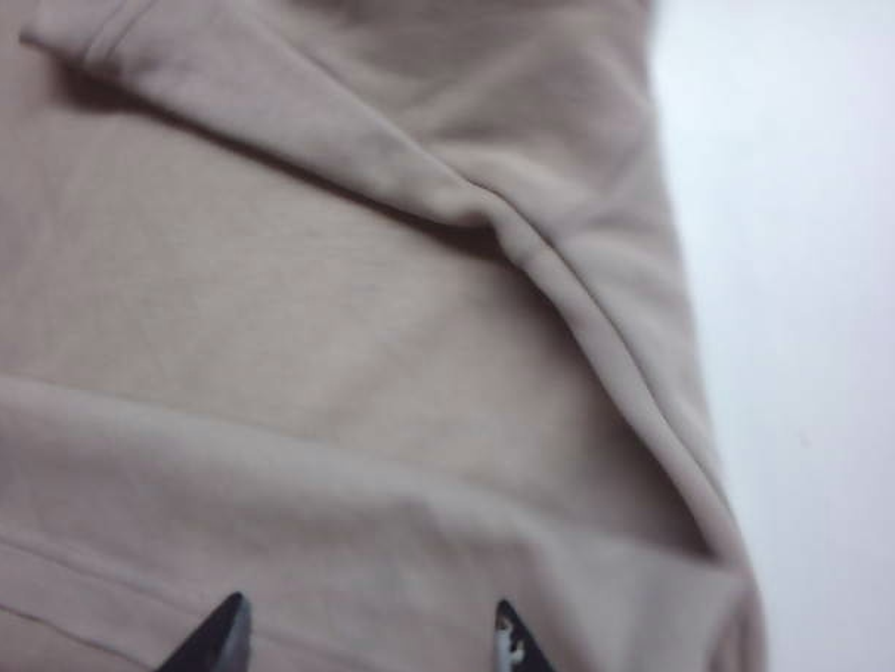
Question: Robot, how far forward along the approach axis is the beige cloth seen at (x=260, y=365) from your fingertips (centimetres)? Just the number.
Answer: 10.6

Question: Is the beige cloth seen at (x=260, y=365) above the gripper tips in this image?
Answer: yes

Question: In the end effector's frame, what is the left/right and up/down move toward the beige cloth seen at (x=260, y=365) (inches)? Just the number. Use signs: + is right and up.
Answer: [-1.7, -1.0]

